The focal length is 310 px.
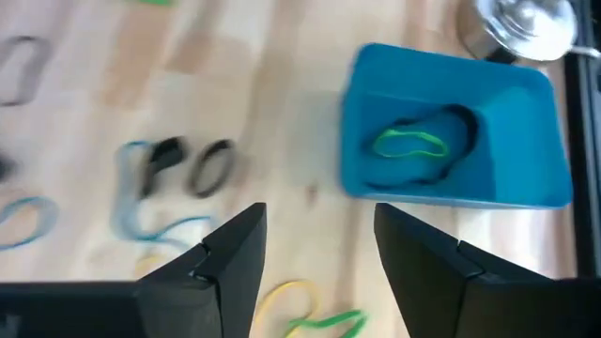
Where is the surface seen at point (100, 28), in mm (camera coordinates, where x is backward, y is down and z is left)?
(-286, -131, 187)

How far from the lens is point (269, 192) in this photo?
0.274 m

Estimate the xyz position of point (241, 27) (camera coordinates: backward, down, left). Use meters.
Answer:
(-0.311, -0.142, 0.058)

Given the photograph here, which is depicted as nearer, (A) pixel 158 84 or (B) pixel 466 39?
(A) pixel 158 84

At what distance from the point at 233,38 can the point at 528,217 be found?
1.150 feet

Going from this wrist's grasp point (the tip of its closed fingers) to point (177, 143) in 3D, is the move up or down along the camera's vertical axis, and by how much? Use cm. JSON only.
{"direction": "up", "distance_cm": 3.8}

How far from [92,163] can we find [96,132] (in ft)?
0.091

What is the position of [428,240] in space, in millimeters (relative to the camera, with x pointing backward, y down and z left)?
(-76, 18, -33)

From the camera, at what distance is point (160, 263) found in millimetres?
245

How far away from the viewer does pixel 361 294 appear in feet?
0.868

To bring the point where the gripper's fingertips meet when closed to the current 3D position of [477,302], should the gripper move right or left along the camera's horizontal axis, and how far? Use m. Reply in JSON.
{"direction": "right", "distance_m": 0.023}

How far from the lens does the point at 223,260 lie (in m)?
0.065

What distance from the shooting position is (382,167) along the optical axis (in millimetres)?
294

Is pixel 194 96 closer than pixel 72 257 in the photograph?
No

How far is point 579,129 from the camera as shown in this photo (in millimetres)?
334

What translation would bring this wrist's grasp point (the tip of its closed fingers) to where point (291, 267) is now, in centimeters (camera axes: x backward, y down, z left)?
(-15.2, 6.7, 1.7)

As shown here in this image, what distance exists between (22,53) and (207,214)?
0.218m

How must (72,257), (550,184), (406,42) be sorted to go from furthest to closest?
(406,42) → (550,184) → (72,257)

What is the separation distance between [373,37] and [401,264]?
1.001 feet

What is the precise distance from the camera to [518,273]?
0.199 feet

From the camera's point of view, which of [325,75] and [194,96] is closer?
[194,96]

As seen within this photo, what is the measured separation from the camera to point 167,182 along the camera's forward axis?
0.261m

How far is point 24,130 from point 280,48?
23.6 cm

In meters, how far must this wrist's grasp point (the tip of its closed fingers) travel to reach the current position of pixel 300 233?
0.165

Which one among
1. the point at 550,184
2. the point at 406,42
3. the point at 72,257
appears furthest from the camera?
the point at 406,42

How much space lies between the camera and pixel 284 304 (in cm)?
25.2

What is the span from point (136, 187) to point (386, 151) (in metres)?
0.228
